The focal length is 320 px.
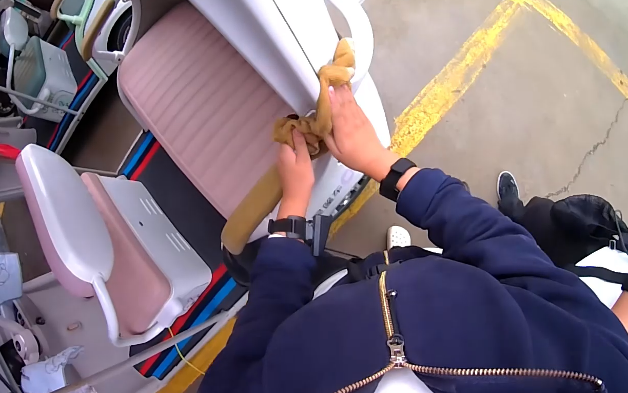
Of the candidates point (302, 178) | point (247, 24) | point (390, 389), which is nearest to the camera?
point (390, 389)

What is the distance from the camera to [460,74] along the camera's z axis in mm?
1300

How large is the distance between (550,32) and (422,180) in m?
1.61

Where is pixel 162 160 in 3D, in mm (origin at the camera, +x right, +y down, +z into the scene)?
(-739, -174, 1408)

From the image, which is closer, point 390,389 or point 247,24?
point 390,389

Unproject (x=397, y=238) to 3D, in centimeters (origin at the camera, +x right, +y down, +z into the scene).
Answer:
(34.6, 17.5, 127.4)

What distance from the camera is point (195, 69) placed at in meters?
0.83

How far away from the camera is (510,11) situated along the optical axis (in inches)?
48.79

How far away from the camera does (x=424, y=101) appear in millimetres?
1346

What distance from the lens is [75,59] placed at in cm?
158.2

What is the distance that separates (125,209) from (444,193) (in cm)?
118.1

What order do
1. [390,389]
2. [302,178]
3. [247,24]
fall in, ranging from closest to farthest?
[390,389], [247,24], [302,178]

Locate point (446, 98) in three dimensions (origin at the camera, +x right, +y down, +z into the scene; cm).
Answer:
(60.5, -45.2, 131.6)

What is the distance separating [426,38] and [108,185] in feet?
5.50

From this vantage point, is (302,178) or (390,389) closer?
(390,389)

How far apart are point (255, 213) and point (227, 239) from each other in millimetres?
91

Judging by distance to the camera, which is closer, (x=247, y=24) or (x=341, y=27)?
(x=247, y=24)

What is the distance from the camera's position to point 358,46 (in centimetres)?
49.1

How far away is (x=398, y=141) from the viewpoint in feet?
4.49

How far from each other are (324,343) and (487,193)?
4.346 feet

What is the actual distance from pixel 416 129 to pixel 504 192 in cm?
48.9

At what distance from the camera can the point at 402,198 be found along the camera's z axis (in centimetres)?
43.4

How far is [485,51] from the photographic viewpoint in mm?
1270
